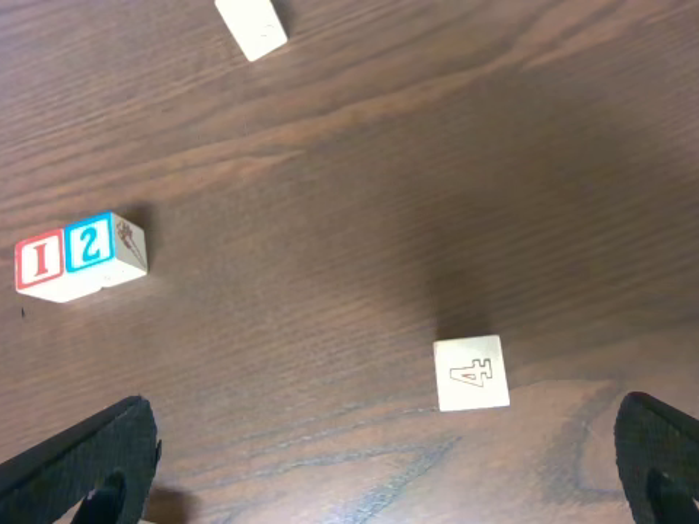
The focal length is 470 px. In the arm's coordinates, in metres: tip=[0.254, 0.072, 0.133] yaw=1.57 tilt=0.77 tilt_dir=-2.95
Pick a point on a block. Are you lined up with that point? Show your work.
Block: at (468, 357)
Spot straight below the gripper: (432, 426)
Gap right in the picture ≈ 0.019 m
Gap up in the picture ≈ 0.030 m
Picture right, in the arm's axes = (cos(yaw), sin(yaw)) = (cos(1.57), sin(1.57)) = (0.001, 1.000)
Picture up, in the arm's axes = (-sin(yaw), cos(yaw)) = (-1.000, 0.001)
Move = gap right × picture right + gap up × picture up = 0.019 × (0.001, 1.000) + 0.030 × (-1.000, 0.001) = (-0.030, 0.019) m
Target = tip + move = (0.254, 0.072) + (-0.030, 0.019) = (0.224, 0.091) m
Length of the move = √((-0.030)² + 0.019²) = 0.036 m
Lined up (within 0.02 m)? 0.036 ≥ 0.02, so no
